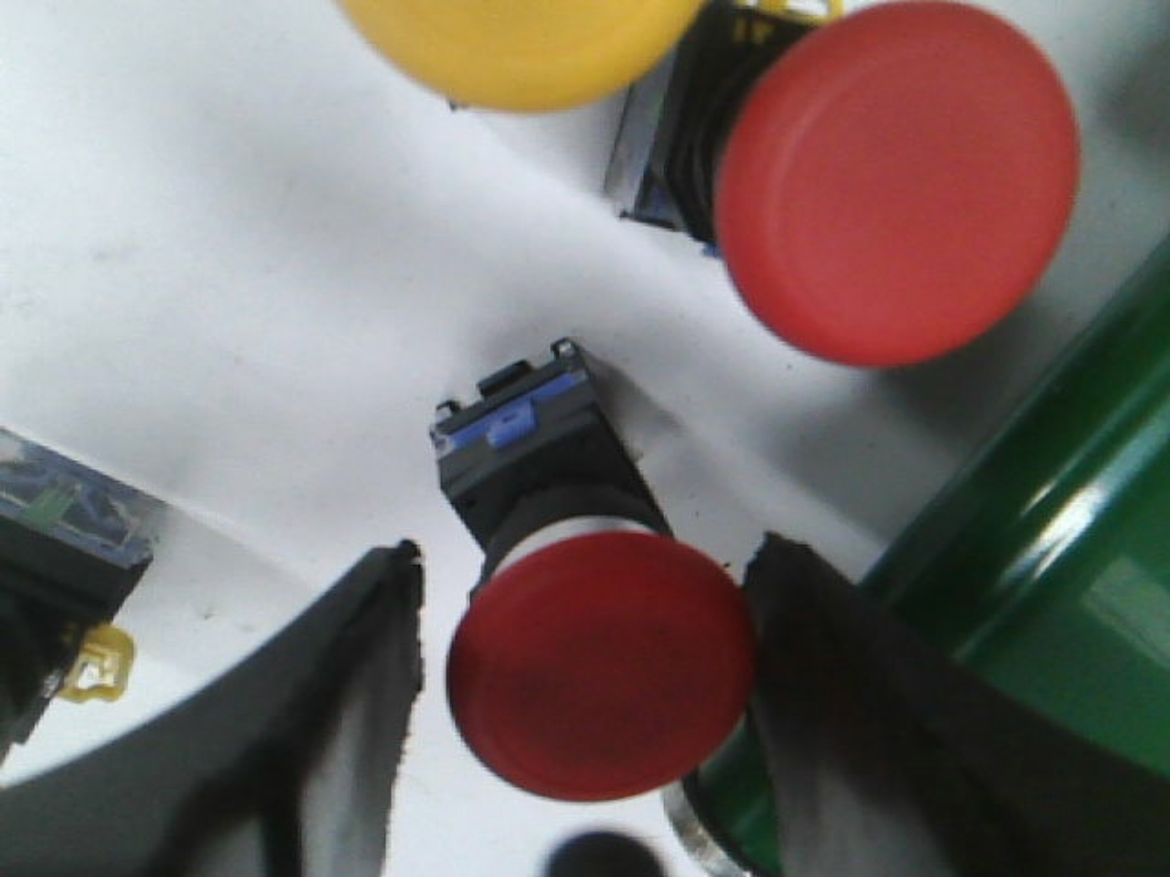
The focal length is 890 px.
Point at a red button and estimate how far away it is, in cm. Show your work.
Location: (900, 169)
Endpoints: (777, 63), (1017, 302)
Apparent size = √((1017 − 777)² + (302 − 63)²) = 339 px
Real size ≈ 3.7 cm
Depth = focal length × real size ÷ apparent size = 890 × 3.7 ÷ 339 = 9.7 cm
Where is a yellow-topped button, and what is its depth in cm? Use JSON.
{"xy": [489, 53], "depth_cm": 8.1}
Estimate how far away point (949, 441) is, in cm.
19.3
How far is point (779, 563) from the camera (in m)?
0.11
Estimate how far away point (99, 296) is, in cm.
15.5
